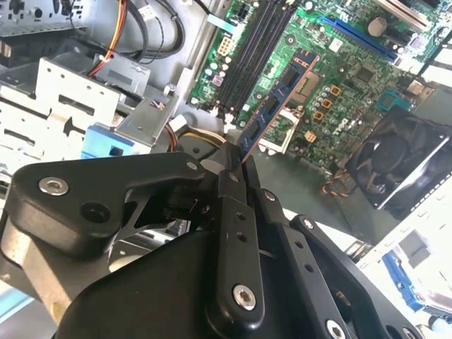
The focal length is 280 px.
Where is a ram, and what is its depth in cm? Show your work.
Pixel: (279, 98)
Opposite edges: (240, 147), (309, 52)
Span in the image = √((309 - 240)² + (147 - 52)²) = 117 px
Real span ≈ 5.8 cm
Distance from the camera = focal length · real span / span in the image = 280 · 5.8 / 117 = 13.9 cm
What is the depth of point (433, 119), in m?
0.30
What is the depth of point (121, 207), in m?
0.07
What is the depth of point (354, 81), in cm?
35.4
